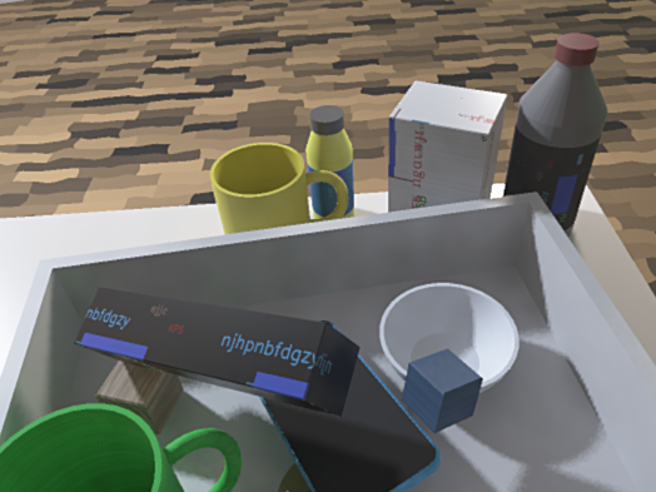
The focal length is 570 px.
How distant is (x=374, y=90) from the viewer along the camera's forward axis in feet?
6.922

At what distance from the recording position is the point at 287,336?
11.90 inches

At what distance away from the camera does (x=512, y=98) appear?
2.006m

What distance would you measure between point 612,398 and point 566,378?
0.050 meters

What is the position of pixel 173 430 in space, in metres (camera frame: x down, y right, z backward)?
(0.132, -0.111, -0.409)

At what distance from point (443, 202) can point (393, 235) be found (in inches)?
2.36

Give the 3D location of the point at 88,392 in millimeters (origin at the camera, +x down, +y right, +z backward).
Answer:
(112, -183, -438)

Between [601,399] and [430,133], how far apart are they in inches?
9.10

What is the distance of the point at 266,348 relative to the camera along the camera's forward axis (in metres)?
0.305

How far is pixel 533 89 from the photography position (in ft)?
1.518

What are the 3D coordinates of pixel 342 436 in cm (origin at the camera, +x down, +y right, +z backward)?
(12.1, 0.9, -36.1)

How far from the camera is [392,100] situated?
2.046 metres

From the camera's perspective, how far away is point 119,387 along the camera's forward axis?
1.289ft

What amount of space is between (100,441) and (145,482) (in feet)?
0.174

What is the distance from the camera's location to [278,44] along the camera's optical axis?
2.472 meters

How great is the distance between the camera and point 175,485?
0.294 meters

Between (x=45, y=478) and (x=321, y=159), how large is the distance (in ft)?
1.053
